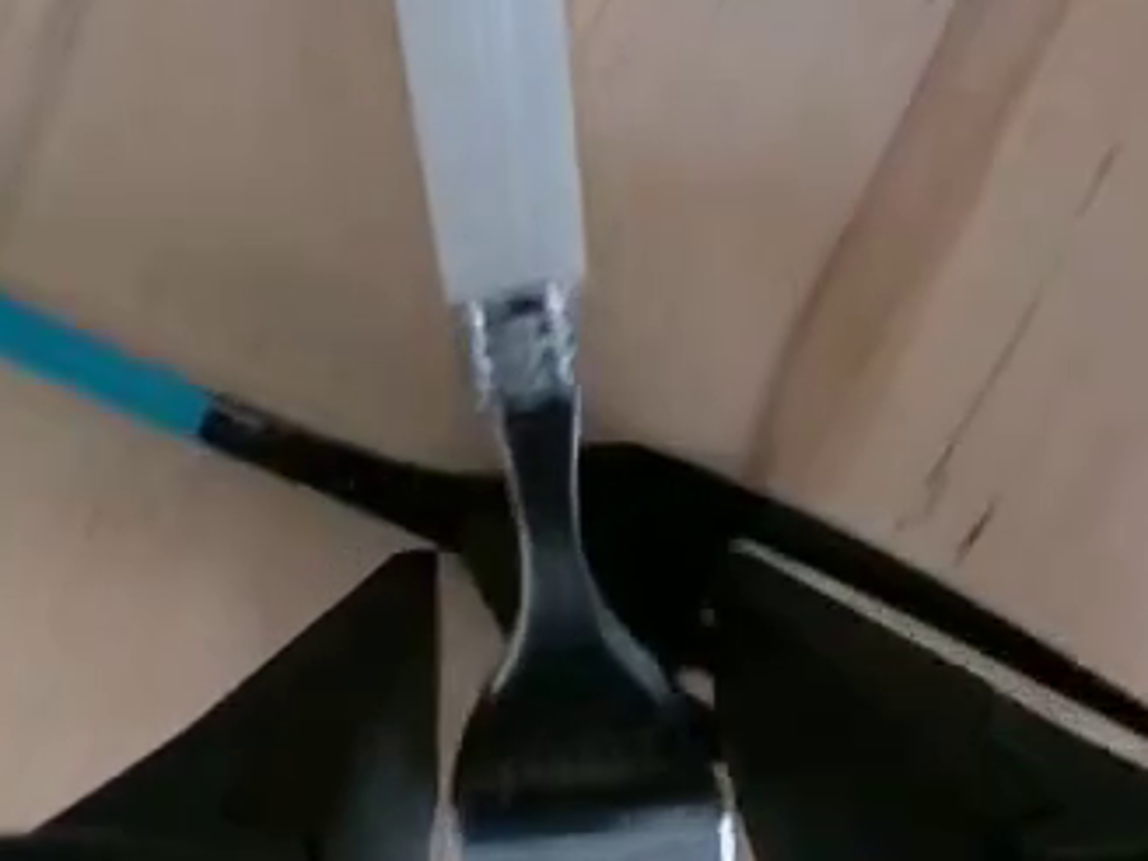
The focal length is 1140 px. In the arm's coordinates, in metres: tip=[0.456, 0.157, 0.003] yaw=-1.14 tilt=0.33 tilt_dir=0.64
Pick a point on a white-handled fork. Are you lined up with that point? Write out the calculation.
White-handled fork: at (516, 295)
Going straight down, the gripper lands at: (591, 593)
Gap right in the image ≈ -0.007 m
Gap up in the image ≈ 0.028 m
Image right, in the arm's axes = (cos(yaw), sin(yaw)) = (cos(-1.14), sin(-1.14)) = (0.418, -0.909)
Image up, in the arm's axes = (-sin(yaw), cos(yaw)) = (0.909, 0.418)
Move = gap right × image right + gap up × image up = -0.007 × (0.418, -0.909) + 0.028 × (0.909, 0.418) = (0.023, 0.018) m
Target = tip + move = (0.456, 0.157) + (0.023, 0.018) = (0.479, 0.175) m
Length of the move = √(0.023² + 0.018²) = 0.029 m
Lined up (within 0.02 m)? 0.029 ≥ 0.02, so no
